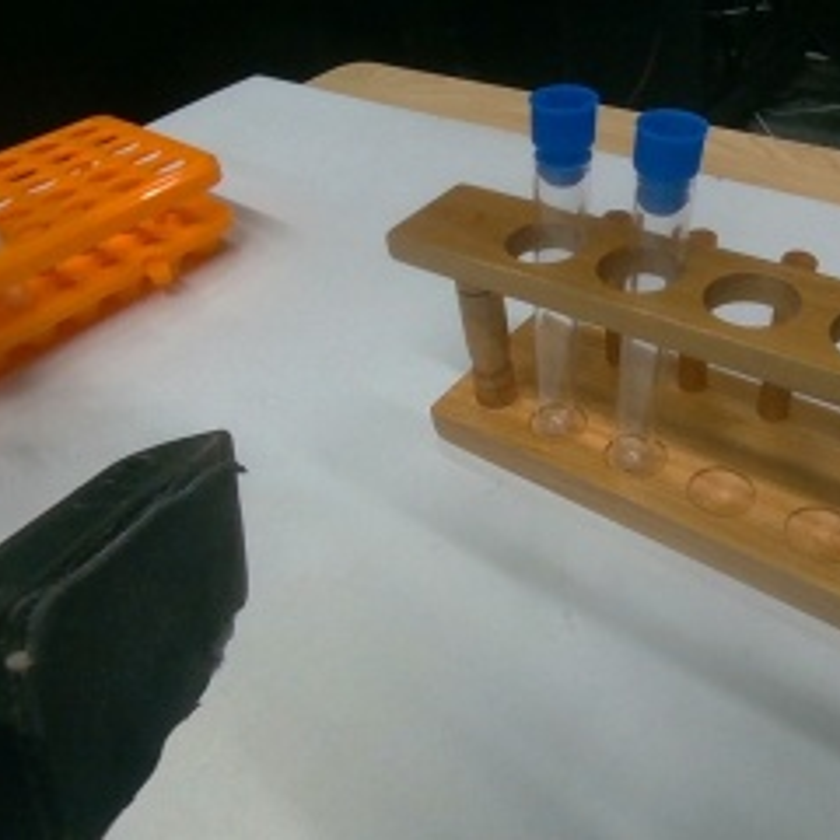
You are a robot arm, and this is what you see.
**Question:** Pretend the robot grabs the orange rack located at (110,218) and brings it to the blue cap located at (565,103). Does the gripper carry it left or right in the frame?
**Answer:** right

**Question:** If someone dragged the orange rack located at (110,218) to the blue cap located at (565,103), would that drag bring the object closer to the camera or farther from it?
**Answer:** closer

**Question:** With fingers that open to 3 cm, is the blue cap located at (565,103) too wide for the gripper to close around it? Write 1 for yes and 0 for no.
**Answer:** 0

